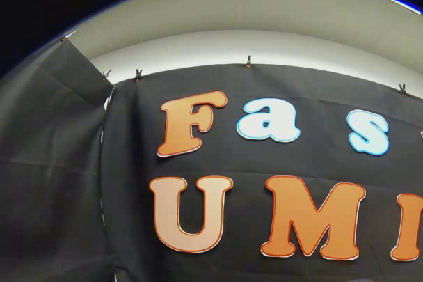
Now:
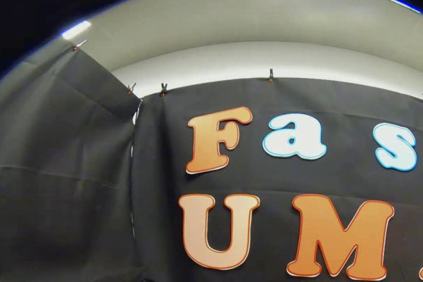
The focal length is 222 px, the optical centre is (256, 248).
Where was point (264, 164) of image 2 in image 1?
[238, 147]
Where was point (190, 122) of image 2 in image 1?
[163, 106]
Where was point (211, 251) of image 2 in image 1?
[183, 234]
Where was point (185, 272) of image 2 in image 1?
[157, 257]
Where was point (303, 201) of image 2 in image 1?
[276, 182]
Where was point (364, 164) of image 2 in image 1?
[337, 148]
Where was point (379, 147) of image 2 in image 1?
[352, 132]
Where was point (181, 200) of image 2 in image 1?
[152, 183]
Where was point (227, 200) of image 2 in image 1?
[200, 182]
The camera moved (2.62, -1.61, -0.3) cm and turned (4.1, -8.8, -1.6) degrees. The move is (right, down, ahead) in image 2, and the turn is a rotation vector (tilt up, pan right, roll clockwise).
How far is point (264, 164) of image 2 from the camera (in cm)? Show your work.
Match in image 1: (238, 147)
Lens distortion: too large to triangulate
Estimated depth ≈ 77.1 cm
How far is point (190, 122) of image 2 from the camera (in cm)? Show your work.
Match in image 1: (163, 106)
Lens distortion: too large to triangulate
Estimated depth ≈ 80.4 cm
